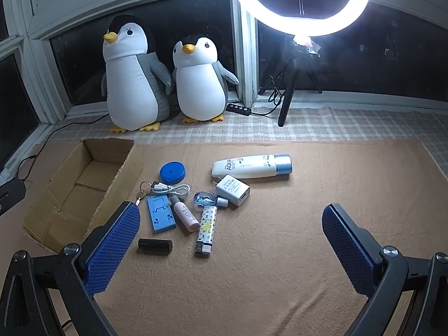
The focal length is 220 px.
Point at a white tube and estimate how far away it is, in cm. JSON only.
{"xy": [264, 166], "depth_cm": 37.4}
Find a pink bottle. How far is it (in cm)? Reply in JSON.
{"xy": [185, 215], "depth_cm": 31.5}
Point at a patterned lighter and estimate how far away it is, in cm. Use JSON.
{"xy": [204, 241], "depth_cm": 28.7}
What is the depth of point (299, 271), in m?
0.248
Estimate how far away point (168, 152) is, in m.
0.461
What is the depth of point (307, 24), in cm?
36.6
